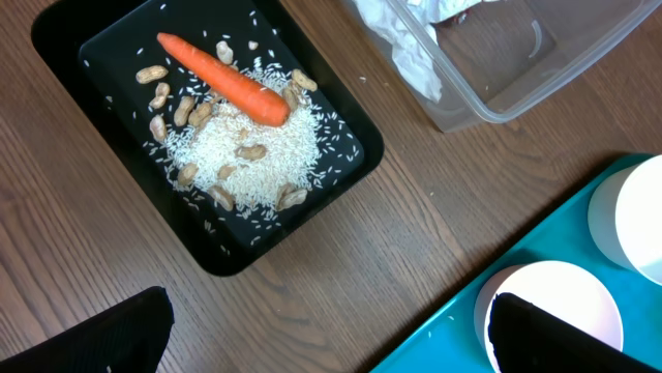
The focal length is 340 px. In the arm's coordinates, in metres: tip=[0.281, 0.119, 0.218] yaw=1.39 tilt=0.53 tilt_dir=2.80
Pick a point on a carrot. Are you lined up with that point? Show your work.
Carrot: pixel (259, 102)
Where the gripper would land: (309, 238)
Offset right in the picture ≈ -0.045 m
Offset up in the picture ≈ 0.118 m
Picture right, in the arm's axes = (cos(yaw), sin(yaw)) = (cos(1.39), sin(1.39)) = (0.180, 0.984)
Picture up, in the arm's axes = (-sin(yaw), cos(yaw)) = (-0.984, 0.180)
Move = offset right × picture right + offset up × picture up = -0.045 × (0.180, 0.984) + 0.118 × (-0.984, 0.180) = (-0.124, -0.023) m
Goal = tip + move = (0.281, 0.119) + (-0.124, -0.023) = (0.157, 0.096) m
Length of the move = √((-0.124)² + (-0.023)²) = 0.126 m
Lined up (within 0.02 m)? 0.126 ≥ 0.02, so no
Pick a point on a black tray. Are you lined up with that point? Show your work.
Black tray: pixel (69, 41)
Where the gripper would land: (309, 238)
Offset right in the picture ≈ -0.219 m
Offset up in the picture ≈ 0.177 m
Picture right, in the arm's axes = (cos(yaw), sin(yaw)) = (cos(1.39), sin(1.39)) = (0.180, 0.984)
Picture up, in the arm's axes = (-sin(yaw), cos(yaw)) = (-0.984, 0.180)
Move = offset right × picture right + offset up × picture up = -0.219 × (0.180, 0.984) + 0.177 × (-0.984, 0.180) = (-0.214, -0.184) m
Goal = tip + move = (0.281, 0.119) + (-0.214, -0.184) = (0.067, -0.065) m
Length of the move = √((-0.214)² + (-0.184)²) = 0.282 m
Lined up (within 0.02 m)? 0.282 ≥ 0.02, so no
